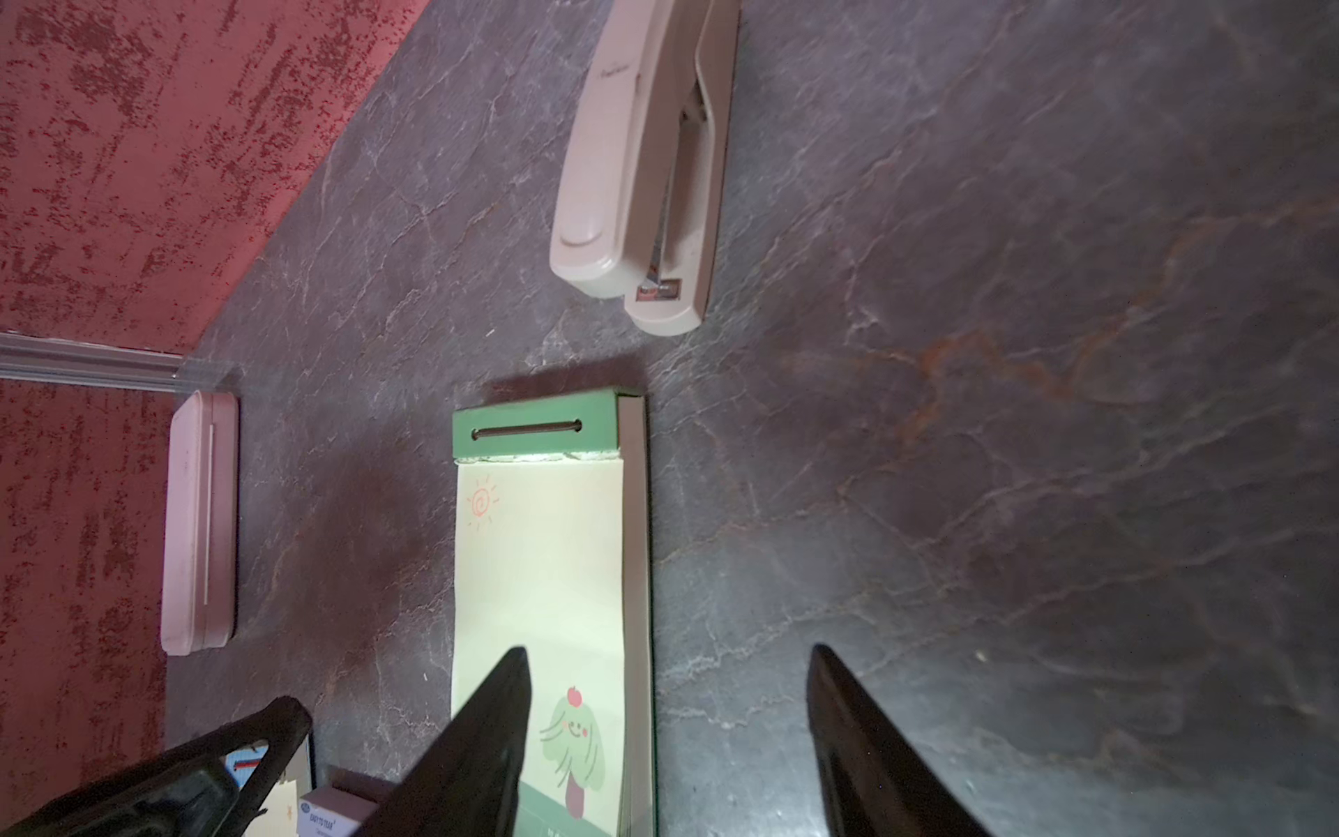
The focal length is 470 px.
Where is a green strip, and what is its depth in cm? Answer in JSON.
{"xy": [593, 408], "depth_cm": 15.9}
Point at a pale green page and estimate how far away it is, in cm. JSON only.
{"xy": [537, 513], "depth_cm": 17.6}
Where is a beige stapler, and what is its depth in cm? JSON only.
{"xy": [639, 190], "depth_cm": 12.3}
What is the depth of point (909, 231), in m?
0.12
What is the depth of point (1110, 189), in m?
0.10
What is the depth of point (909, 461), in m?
0.12
